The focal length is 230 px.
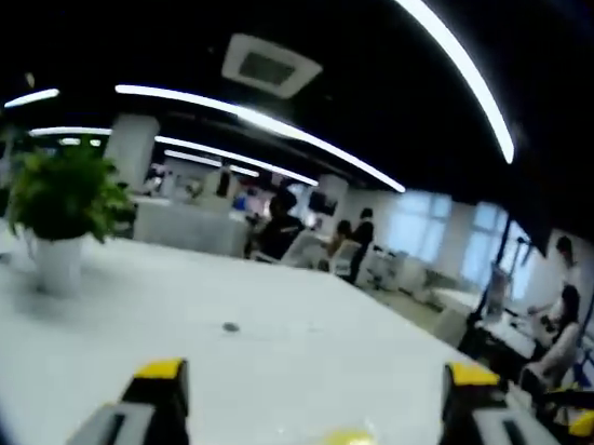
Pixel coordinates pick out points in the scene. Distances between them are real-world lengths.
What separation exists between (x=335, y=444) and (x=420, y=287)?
4.52 m

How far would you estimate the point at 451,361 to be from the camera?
45.8 centimetres

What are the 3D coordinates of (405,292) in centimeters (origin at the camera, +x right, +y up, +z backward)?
(223.0, -138.5, -410.6)

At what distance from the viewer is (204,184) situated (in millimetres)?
2452

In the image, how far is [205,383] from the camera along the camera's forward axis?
0.828 feet

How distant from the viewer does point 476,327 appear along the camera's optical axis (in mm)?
561

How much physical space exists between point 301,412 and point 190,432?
0.548 ft

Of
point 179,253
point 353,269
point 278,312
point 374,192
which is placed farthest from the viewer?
point 374,192

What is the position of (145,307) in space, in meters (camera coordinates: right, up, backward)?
(-0.340, -0.168, -0.390)

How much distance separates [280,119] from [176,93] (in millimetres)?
1888

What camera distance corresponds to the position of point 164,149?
476.6 centimetres

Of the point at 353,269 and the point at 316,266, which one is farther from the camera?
the point at 353,269

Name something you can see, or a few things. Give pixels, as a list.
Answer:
- potted plant (62, 210)

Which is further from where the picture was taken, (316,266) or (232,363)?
(316,266)

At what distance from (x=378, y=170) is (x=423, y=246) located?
6.436 feet

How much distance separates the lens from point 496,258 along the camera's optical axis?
66.4 centimetres

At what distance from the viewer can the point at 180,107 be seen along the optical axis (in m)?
3.80

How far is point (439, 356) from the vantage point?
0.48m
